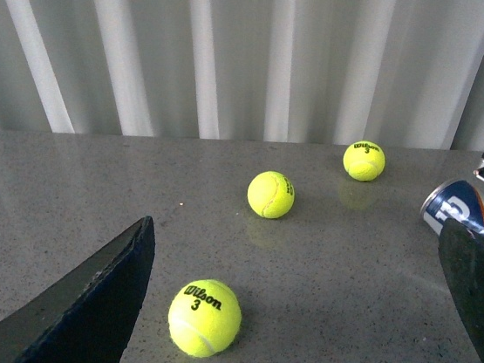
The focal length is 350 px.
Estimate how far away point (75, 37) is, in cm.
62.5
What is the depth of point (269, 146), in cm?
69.7
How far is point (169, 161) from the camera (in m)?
0.63
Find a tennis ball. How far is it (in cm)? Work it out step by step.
Position in the image: (205, 312)
Endpoints: (168, 318), (241, 318)
Apparent size = 241 - 168 = 73 px
Actual size ~ 6.6 cm
Depth = focal length * actual size / apparent size = 350 * 6.6 / 73 = 31.6 cm
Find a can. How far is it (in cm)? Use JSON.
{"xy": [457, 201], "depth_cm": 38.2}
